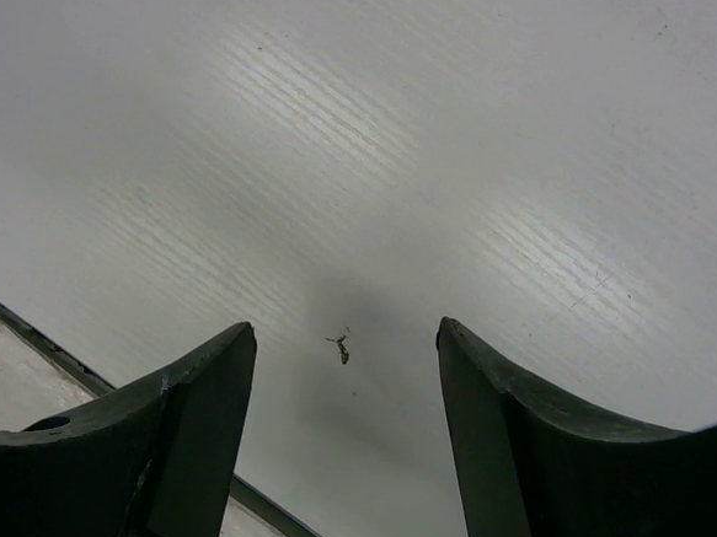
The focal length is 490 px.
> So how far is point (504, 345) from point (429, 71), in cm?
11 cm.
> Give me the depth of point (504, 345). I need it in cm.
19 cm.
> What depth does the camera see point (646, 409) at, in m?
0.19 m.
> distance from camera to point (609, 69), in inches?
7 in.
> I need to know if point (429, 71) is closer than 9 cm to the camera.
Nope.
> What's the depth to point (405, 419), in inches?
8 in.
